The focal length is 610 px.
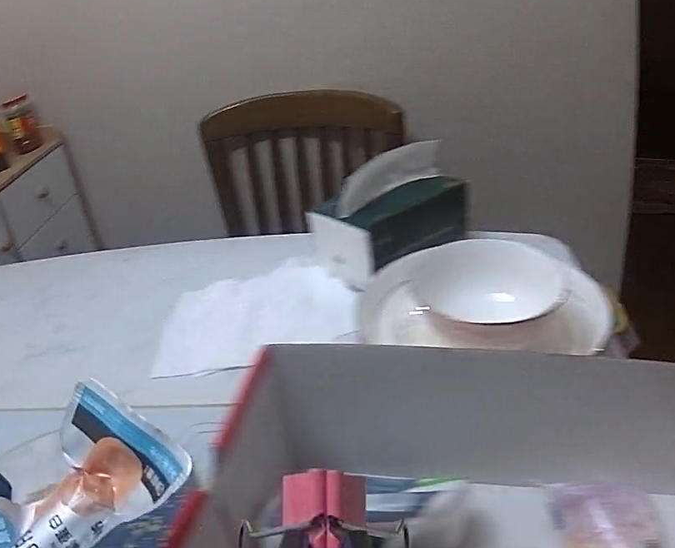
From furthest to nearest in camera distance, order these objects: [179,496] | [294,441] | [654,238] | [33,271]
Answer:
[654,238], [33,271], [294,441], [179,496]

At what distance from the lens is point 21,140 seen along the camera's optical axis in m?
1.305

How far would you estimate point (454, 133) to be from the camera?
1.303 m

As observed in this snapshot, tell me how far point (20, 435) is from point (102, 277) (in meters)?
0.274

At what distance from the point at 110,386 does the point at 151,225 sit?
3.344ft

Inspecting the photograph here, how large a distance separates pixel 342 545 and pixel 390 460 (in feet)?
0.927

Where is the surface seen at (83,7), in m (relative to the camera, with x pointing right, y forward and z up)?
(-0.552, 1.227, 0.623)

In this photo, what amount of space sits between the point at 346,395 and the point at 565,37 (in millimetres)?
1078

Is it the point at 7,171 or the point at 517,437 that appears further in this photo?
the point at 7,171

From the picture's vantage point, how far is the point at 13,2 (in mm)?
1218

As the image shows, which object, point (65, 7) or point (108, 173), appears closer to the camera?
point (65, 7)

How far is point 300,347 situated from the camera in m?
0.365

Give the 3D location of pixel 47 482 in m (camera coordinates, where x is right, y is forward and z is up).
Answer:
(-0.233, 0.437, -0.158)

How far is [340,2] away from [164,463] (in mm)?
1174

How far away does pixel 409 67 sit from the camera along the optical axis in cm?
124.5

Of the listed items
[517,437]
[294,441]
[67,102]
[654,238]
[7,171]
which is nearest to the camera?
[517,437]

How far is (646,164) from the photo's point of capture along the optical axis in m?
2.715

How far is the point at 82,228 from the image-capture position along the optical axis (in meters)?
1.452

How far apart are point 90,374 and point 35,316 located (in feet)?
0.579

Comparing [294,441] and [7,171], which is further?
[7,171]

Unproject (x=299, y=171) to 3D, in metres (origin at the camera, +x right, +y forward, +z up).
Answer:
(-0.083, 1.372, 0.231)

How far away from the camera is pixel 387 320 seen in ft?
1.626

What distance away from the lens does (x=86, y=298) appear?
0.691 metres
